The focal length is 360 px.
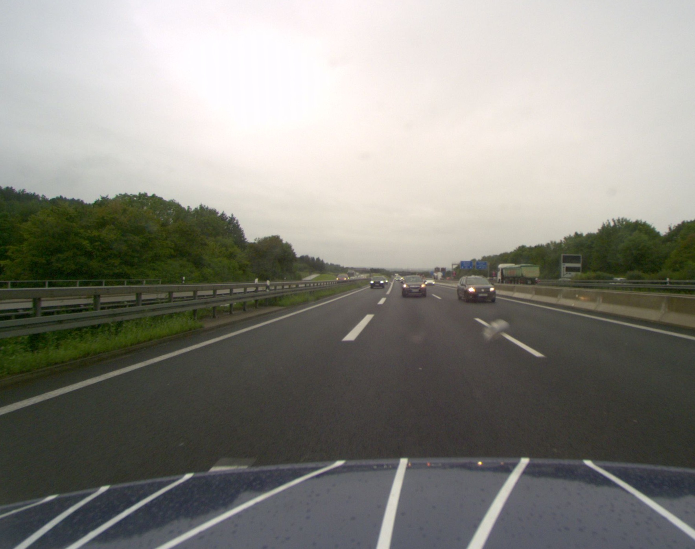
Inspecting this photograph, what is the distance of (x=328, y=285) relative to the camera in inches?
1288

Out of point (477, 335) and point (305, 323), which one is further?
point (305, 323)

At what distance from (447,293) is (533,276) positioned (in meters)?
19.2

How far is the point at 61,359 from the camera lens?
797 centimetres

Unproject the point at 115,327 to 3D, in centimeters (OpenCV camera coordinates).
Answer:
(-536, 126, 952)

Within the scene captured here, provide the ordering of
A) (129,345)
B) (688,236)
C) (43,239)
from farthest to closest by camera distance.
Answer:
(688,236) > (43,239) > (129,345)

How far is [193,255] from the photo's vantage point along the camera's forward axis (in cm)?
4725

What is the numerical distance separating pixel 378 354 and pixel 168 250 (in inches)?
1626

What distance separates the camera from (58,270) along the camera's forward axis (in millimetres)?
35402

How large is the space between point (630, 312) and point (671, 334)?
273 centimetres

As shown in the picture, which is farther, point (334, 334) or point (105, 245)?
point (105, 245)

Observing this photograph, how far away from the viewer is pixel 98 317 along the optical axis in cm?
909

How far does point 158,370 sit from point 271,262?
67.1m

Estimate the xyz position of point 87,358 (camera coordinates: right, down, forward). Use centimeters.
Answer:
(-510, 169, 816)

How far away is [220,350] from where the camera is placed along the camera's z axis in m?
9.22

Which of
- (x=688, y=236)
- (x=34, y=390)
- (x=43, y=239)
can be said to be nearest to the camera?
(x=34, y=390)

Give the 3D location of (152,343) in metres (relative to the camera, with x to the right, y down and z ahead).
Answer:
(-4.81, 1.77, 10.05)

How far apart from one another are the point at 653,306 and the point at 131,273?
41.2 metres

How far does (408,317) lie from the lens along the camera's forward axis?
46.2ft

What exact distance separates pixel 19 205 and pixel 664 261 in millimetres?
129493

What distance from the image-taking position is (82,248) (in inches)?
1378

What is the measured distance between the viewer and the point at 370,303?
22302 millimetres

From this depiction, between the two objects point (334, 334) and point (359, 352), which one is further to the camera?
point (334, 334)
